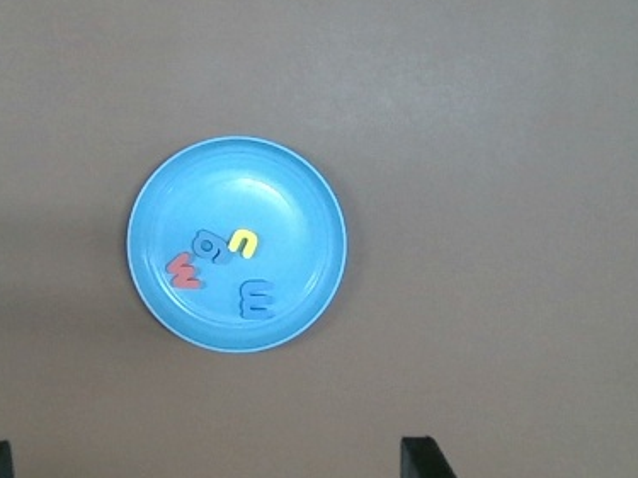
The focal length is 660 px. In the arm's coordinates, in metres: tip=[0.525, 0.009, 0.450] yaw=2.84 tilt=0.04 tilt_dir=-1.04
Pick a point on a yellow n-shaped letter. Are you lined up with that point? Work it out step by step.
Yellow n-shaped letter: pixel (242, 240)
Going straight down, the gripper lands at: (249, 229)
Offset right in the image ≈ -0.007 m
Offset up in the image ≈ -0.009 m
Image right, in the arm's axes = (cos(yaw), sin(yaw)) = (cos(2.84), sin(2.84)) = (-0.955, 0.297)
Image up, in the arm's axes = (-sin(yaw), cos(yaw)) = (-0.297, -0.955)
Move = offset right * image right + offset up * image up = -0.007 * (-0.955, 0.297) + (-0.009) * (-0.297, -0.955) = (0.009, 0.007) m
Target = tip + move = (0.525, 0.009) + (0.009, 0.007) = (0.534, 0.016) m
Length of the move = sqrt(0.009^2 + 0.007^2) = 0.011 m
Lined up (within 0.02 m)? 0.011 < 0.02, so yes
